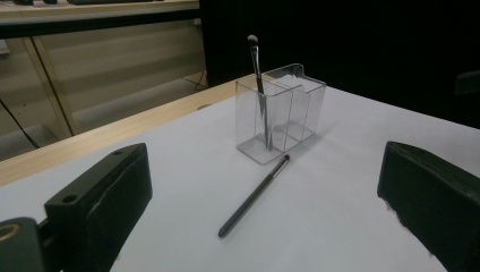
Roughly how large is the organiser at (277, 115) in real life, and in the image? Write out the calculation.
Actual size ≈ 12.5 cm
Edge pixels: (280, 68), (280, 154)
Size in pixels = 154 − 68 = 86 px
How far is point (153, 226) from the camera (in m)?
0.25
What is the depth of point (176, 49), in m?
1.62
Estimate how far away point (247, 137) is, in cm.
32.9
